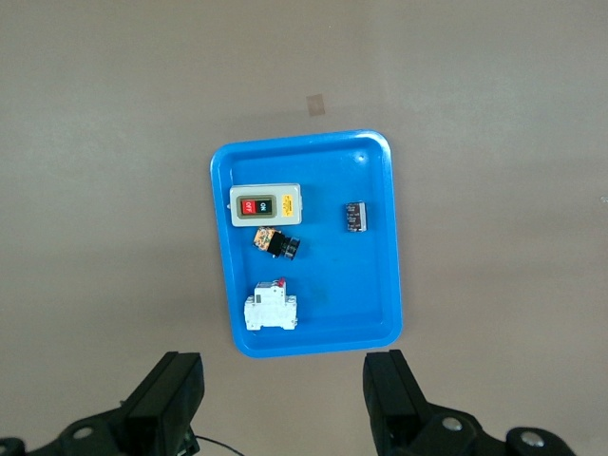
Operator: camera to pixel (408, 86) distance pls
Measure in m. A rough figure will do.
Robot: 0.54 metres
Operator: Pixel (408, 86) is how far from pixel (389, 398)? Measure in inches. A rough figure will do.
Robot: 19 inches
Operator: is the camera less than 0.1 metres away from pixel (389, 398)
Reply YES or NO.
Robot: NO
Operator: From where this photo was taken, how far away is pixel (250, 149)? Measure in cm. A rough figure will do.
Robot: 53 centimetres
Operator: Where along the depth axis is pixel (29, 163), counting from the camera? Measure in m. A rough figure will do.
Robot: 0.56 metres
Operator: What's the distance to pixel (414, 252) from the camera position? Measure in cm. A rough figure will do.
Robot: 58 centimetres
